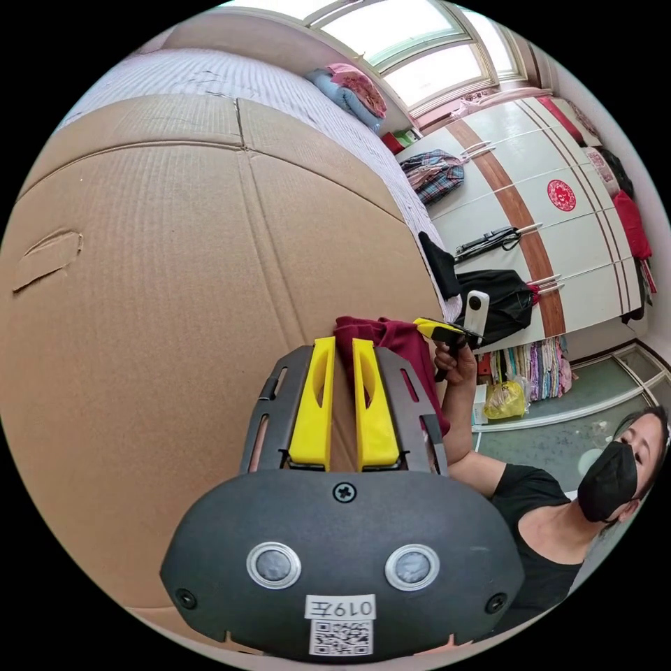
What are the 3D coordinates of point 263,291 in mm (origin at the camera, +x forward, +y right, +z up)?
(235, -96, 62)

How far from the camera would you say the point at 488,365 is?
238.3 centimetres

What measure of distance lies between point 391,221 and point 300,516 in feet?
2.686

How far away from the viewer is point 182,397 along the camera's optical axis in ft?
0.480

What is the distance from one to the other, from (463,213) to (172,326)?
117.25 inches

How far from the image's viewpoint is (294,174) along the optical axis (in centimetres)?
33.5

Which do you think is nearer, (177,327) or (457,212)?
(177,327)

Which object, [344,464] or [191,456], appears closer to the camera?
[191,456]

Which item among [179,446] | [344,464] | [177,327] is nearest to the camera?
[179,446]

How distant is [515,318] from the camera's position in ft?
5.586

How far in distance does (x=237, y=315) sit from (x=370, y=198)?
647 millimetres

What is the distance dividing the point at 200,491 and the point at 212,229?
29.8cm

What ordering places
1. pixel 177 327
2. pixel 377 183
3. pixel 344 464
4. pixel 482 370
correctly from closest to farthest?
pixel 177 327, pixel 344 464, pixel 377 183, pixel 482 370

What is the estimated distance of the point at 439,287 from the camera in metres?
1.000

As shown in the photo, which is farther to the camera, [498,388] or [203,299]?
[498,388]

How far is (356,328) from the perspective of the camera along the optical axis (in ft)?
0.934

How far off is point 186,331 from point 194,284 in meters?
0.053

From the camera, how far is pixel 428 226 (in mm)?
1270

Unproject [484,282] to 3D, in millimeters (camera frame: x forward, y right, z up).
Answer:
(1886, 1696, 686)

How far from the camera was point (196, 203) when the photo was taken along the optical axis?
0.183m

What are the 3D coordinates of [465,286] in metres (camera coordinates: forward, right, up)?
(2.029, 1.517, 0.651)

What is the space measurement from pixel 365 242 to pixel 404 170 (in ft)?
8.695

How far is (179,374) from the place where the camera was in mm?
150
